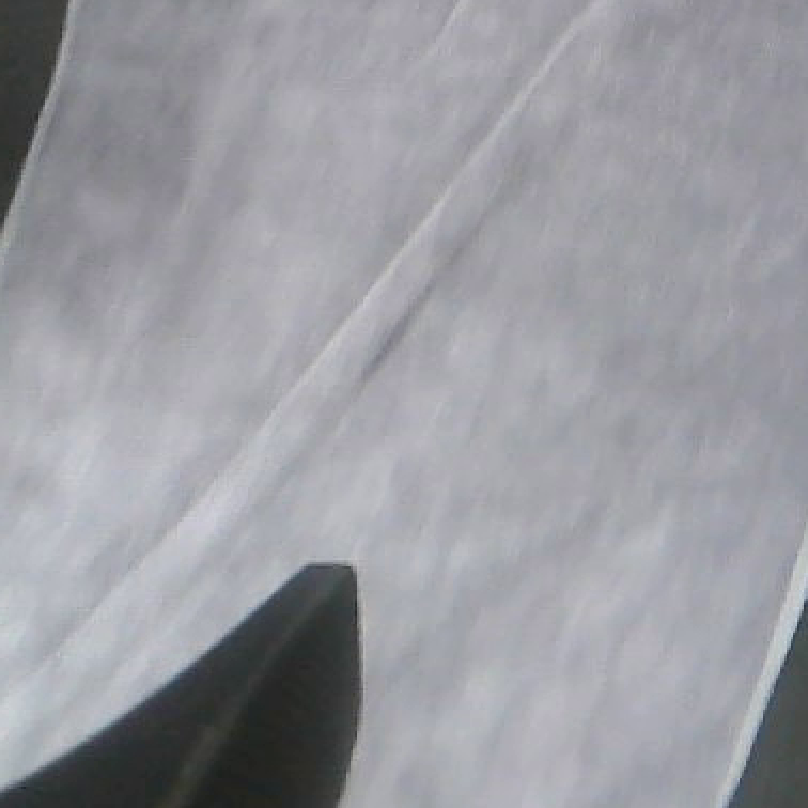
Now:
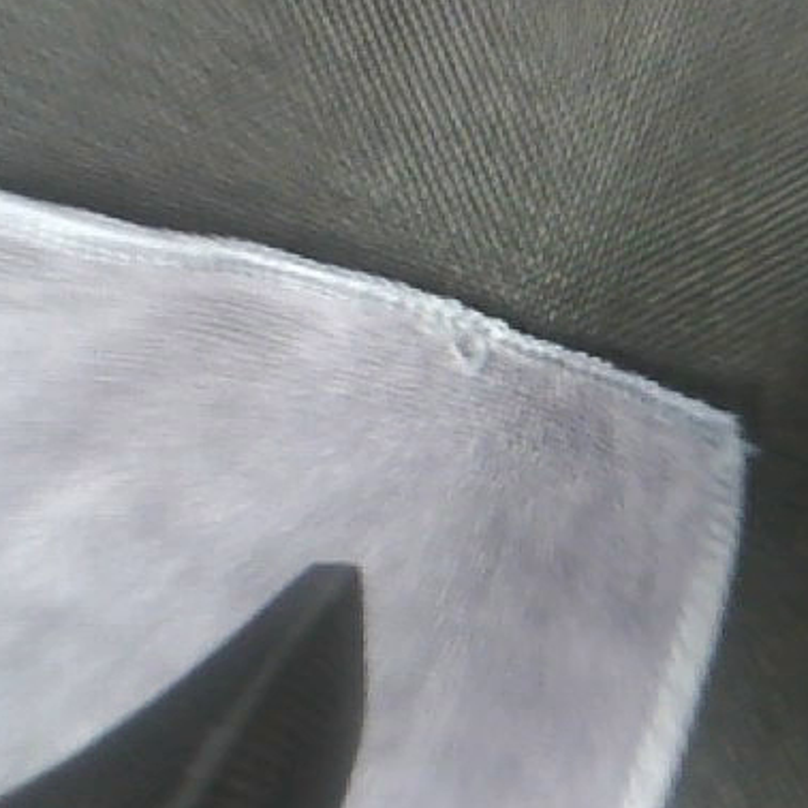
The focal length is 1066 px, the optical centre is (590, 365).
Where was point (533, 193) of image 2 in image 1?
out of view
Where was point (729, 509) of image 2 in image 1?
out of view
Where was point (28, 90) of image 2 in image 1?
out of view
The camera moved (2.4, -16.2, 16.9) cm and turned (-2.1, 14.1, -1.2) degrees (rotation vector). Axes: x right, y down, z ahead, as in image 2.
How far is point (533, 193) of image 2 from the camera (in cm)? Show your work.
Same point in image 1: out of view, so can't triangulate
Depth ~ 16.7 cm
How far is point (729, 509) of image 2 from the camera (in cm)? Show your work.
Same point in image 1: out of view, so can't triangulate
Depth ~ 16.9 cm
